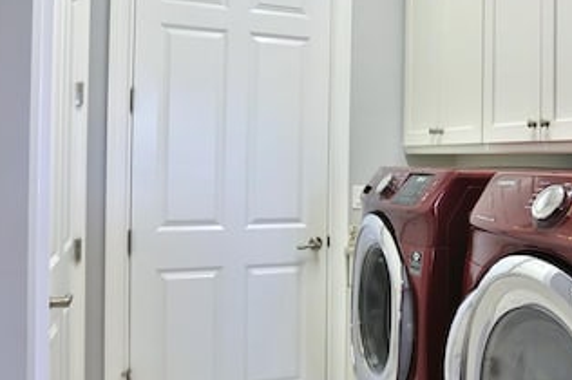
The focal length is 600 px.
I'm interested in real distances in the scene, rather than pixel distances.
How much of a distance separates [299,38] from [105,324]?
4.62ft

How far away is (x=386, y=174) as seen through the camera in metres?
1.97

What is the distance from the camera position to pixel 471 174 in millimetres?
1551

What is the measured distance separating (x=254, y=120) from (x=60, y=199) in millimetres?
926

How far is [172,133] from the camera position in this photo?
254 centimetres

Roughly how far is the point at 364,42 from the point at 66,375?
1759mm

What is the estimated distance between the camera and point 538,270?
3.52ft

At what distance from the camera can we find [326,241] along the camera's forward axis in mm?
2703

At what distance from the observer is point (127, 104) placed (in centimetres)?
249

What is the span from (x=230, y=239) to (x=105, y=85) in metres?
0.79

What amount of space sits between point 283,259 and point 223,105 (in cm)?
71

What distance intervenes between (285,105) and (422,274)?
4.25ft

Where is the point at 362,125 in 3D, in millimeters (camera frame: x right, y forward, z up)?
(359, 2714, 297)

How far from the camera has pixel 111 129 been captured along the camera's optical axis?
247 cm

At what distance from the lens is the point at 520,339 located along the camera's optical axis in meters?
1.20

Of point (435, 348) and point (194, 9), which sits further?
point (194, 9)

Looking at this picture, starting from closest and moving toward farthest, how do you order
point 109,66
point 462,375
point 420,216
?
point 462,375
point 420,216
point 109,66

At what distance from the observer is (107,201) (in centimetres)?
249

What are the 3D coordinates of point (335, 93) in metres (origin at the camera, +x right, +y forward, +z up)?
(0.23, 2.66, 0.44)

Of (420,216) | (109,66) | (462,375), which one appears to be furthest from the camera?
(109,66)

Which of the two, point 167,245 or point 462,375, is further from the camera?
point 167,245

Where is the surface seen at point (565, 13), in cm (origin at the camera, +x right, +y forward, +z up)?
(83, 163, 52)

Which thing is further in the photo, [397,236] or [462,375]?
[397,236]
